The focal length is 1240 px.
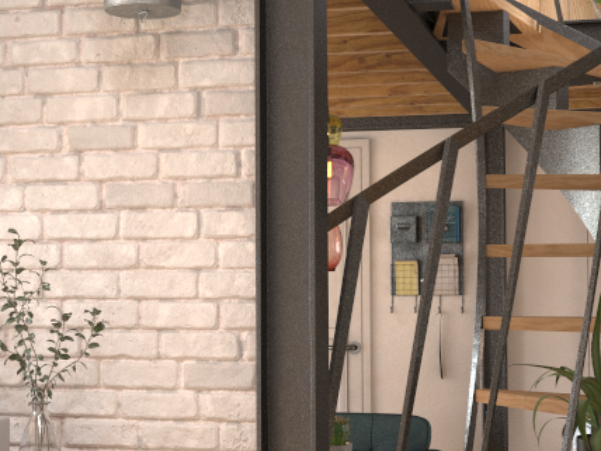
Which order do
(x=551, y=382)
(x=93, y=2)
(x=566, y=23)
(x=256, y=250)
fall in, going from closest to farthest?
(x=256, y=250) < (x=93, y=2) < (x=566, y=23) < (x=551, y=382)

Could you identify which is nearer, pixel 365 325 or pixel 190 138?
pixel 190 138

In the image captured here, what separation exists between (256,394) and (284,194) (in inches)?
18.0

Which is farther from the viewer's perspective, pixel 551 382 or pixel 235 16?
pixel 551 382

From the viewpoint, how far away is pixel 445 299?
753 centimetres

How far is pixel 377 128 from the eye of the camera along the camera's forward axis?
7533mm

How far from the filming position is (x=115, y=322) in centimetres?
298

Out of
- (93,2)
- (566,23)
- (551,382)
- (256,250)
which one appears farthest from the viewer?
(551,382)

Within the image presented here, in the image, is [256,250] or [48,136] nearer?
[256,250]

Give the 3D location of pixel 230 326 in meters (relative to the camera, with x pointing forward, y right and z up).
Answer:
(2.91, -0.16, -0.24)

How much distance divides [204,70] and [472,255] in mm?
4752

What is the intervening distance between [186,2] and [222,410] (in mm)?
972

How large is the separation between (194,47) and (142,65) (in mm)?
138

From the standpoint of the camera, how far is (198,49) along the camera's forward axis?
2.96 m

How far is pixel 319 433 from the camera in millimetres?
2785

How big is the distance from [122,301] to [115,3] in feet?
2.34

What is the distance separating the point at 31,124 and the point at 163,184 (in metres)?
0.38

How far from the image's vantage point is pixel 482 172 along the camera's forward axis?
403 cm

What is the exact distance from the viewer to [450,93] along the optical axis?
626 centimetres

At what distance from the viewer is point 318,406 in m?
2.78

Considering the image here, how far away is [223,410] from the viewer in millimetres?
2907

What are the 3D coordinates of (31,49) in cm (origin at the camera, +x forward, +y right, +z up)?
(306, -66, 43)

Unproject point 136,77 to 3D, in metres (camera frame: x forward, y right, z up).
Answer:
(2.99, -0.39, 0.35)
